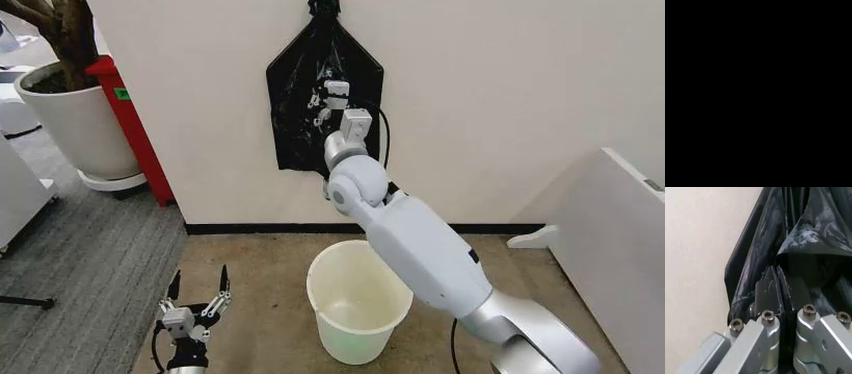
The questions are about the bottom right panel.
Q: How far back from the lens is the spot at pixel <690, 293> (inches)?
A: Looks like 12.6 in.
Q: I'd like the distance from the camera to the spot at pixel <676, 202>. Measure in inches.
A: 11.2 in or so.
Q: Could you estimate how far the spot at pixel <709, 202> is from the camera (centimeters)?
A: 26.4 cm, roughly.
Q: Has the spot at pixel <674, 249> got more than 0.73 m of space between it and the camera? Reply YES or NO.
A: NO
